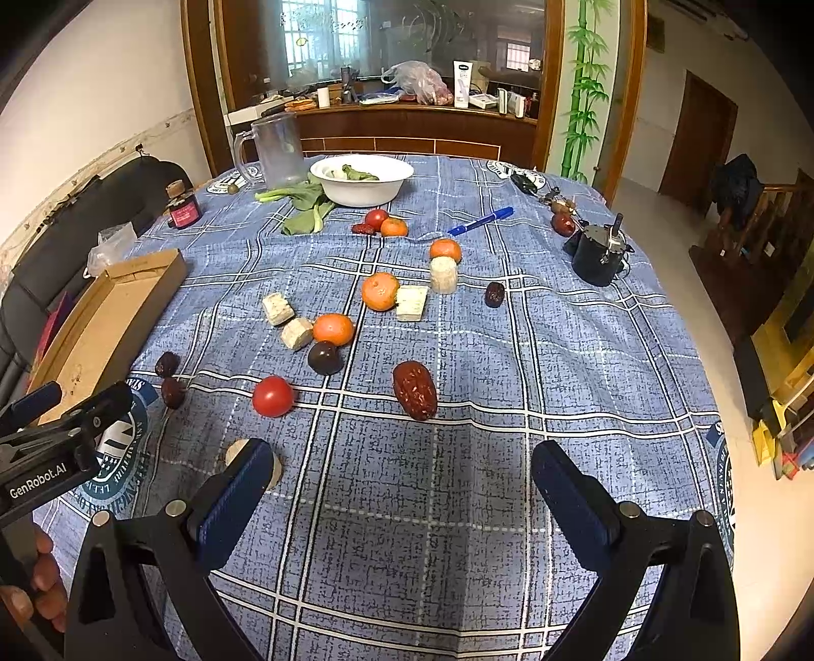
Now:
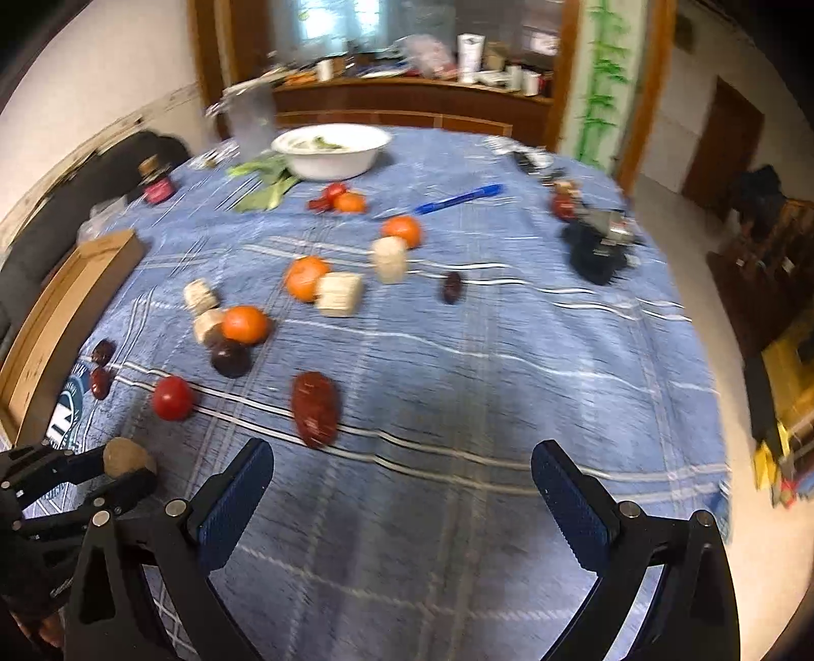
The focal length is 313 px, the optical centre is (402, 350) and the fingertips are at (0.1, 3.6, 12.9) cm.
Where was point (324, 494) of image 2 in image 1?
[432, 455]
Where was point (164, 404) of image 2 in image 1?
[268, 402]
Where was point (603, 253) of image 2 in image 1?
[605, 261]
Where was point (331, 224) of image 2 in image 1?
[380, 245]
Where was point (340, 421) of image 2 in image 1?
[436, 398]
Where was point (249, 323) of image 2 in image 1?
[341, 327]
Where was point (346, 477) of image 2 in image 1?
[449, 439]
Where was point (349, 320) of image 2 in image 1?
[419, 323]
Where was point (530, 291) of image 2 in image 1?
[551, 294]
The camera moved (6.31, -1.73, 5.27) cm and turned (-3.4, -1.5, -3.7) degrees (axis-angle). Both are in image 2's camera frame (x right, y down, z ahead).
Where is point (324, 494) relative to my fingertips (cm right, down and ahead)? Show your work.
In image 1: (432, 455)
Lens distortion: too large to triangulate
Estimated depth ≈ 14.9 cm
Right of the camera ≈ -4.1 cm
Down from the camera ≈ 7.6 cm
From the fingertips = (right, down, depth) - fingertips = (-4.1, 7.6, 14.9) - (0.1, 3.6, 12.9) = (-4.2, 4.0, 2.0) cm
If I closed now, would that point be between the fingertips? no
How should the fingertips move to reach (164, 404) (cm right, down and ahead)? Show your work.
In image 1: (268, 402)
Lens distortion: too large to triangulate
Estimated depth ≈ 15.5 cm
Right of the camera ≈ -15.2 cm
Down from the camera ≈ 3.5 cm
From the fingertips = (right, down, depth) - fingertips = (-15.2, 3.5, 15.5) - (0.1, 3.6, 12.9) = (-15.3, -0.1, 2.6) cm
If I closed now, would that point be between the fingertips? no
